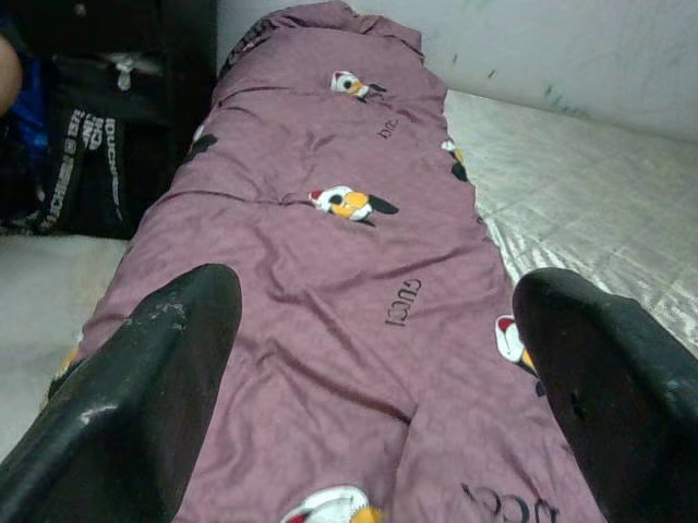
<question>how long is the thing, the black bag at pixel (112, 155)
I need it in inches. Just the number.</question>
<answer>15.1</answer>
<question>How far away does the purple blanket sit from the point where this was shot (inches)? Just the number.</question>
<answer>17.0</answer>
<question>Checking: how far is the black bag at pixel (112, 155) from my camera right now (inches)? Just the number.</question>
<answer>38.1</answer>
